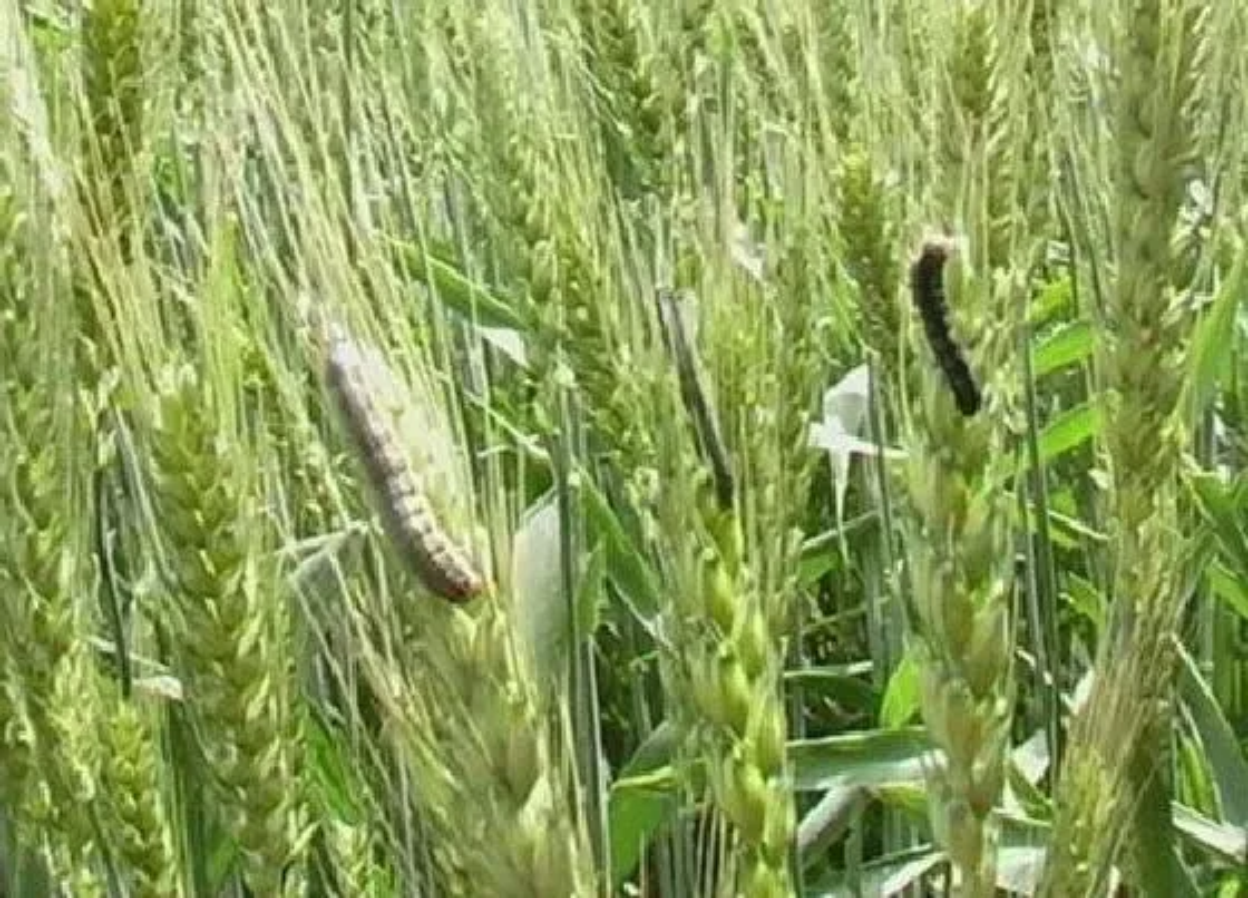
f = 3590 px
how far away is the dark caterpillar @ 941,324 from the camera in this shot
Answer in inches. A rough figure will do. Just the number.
21
